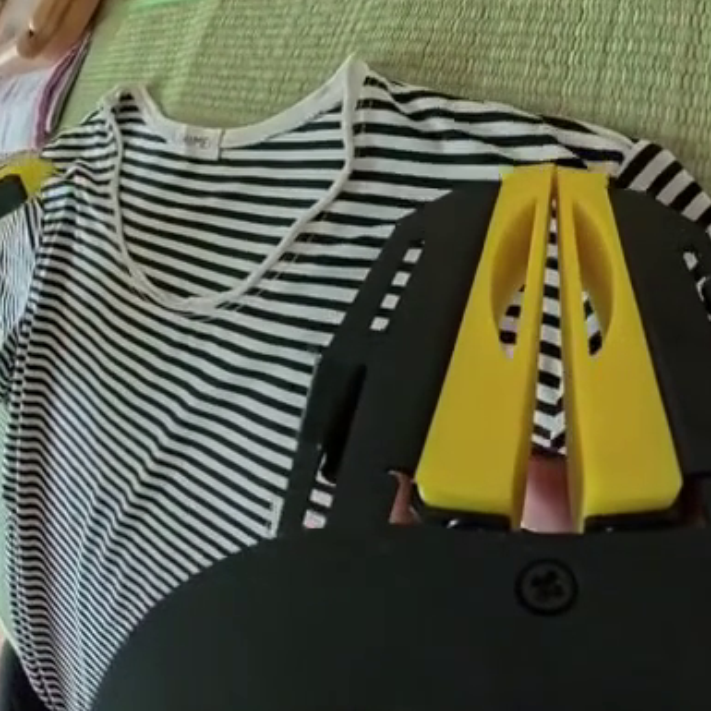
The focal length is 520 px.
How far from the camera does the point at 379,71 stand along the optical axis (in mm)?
257

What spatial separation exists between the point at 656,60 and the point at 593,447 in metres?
0.195

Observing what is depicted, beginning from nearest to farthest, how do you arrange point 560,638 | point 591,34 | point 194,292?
point 560,638 → point 591,34 → point 194,292

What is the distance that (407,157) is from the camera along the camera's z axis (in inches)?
9.42

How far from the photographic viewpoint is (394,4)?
0.253 m

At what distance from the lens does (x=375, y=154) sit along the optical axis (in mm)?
250

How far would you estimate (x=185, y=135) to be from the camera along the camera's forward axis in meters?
0.360

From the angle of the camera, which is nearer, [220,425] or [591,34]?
[591,34]

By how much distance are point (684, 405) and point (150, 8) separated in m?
0.568

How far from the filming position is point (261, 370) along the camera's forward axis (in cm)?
30.3

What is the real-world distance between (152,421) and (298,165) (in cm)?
20.9

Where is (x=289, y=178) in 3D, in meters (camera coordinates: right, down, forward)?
(-0.042, -0.098, 0.293)

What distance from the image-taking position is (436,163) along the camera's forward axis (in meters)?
0.230

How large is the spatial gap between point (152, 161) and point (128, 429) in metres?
0.198

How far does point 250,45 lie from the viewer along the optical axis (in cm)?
33.0

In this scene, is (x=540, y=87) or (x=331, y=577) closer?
(x=331, y=577)

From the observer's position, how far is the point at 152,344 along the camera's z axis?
0.375 m

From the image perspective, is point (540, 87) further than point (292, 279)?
No

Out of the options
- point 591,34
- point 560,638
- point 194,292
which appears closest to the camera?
point 560,638

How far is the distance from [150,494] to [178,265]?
0.161m

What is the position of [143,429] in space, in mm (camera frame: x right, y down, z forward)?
(-155, 59, 383)

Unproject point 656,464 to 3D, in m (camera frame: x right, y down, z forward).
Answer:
(0.038, 0.017, 0.061)

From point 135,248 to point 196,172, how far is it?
8.5 centimetres
